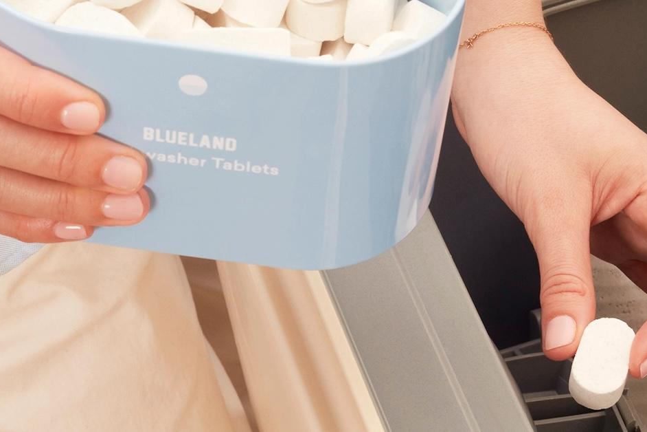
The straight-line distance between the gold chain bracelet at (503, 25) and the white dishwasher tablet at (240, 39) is 241mm.
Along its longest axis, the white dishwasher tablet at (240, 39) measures 36mm.
